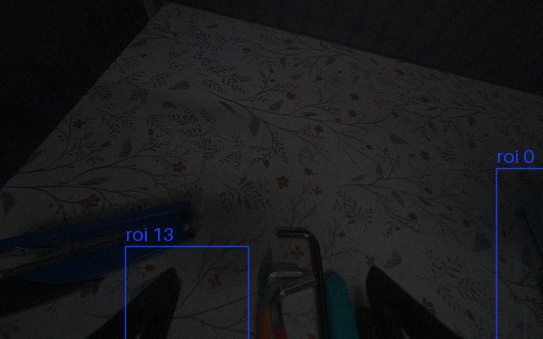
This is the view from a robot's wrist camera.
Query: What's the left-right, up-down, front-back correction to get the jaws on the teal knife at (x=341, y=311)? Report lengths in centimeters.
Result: right by 6.6 centimetres, down by 10.5 centimetres and forward by 4.2 centimetres
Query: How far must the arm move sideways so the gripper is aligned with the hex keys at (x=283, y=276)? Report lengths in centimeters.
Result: right by 1.3 centimetres
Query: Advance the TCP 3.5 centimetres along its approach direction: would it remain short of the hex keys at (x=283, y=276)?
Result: yes
